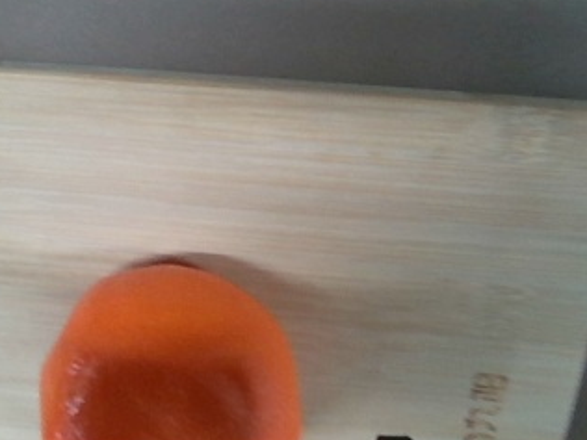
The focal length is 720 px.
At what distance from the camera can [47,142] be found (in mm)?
206

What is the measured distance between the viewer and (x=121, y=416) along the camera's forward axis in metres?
0.181

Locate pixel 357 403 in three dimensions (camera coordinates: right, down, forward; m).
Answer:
(0.020, 0.060, 0.239)

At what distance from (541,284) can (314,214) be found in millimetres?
71

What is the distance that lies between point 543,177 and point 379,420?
93 millimetres

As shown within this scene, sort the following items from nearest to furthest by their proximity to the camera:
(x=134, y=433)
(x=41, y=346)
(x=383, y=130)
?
(x=134, y=433), (x=383, y=130), (x=41, y=346)

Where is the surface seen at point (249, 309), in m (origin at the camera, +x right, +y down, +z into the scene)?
(-0.013, 0.025, 0.202)

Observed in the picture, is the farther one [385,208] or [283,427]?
[385,208]

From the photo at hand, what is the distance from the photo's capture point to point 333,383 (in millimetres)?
236

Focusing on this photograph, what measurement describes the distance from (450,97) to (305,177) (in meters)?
0.046

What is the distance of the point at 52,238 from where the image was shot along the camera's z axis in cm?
21.7

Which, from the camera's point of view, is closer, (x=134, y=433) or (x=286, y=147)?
(x=134, y=433)

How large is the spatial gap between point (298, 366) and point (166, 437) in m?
0.062

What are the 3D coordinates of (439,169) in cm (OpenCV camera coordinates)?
(4.1, -1.4, 21.1)

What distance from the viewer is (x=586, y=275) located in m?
0.222

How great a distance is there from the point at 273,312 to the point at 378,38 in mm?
88

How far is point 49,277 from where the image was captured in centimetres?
22.2

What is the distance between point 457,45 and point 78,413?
146 mm

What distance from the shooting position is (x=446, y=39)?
211 mm

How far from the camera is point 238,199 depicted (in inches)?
8.41

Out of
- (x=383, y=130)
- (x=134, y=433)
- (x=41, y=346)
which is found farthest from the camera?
(x=41, y=346)

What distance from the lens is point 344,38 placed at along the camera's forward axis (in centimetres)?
21.0
